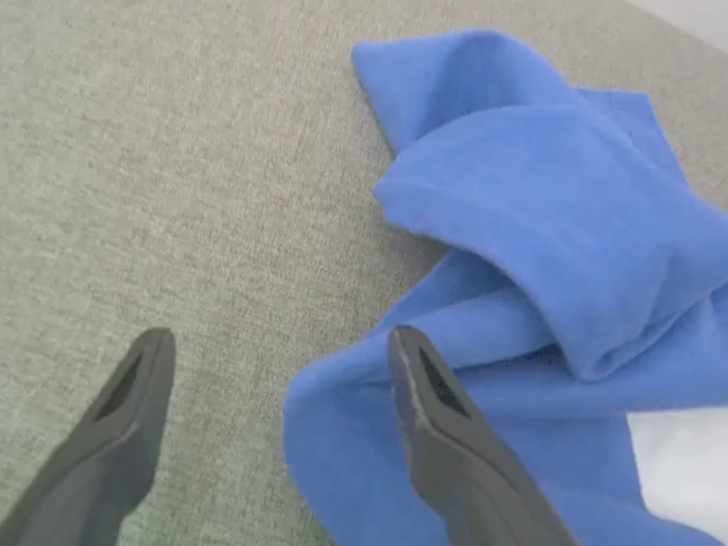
farther-by the point at (310, 221) vs the point at (460, 327) = 40 mm
the point at (105, 500)/the point at (375, 537) farther from lens = the point at (375, 537)
the point at (188, 510) camera depth = 126 mm
the point at (556, 259) distance to camera = 128 mm
the point at (318, 488) camera range = 130 mm
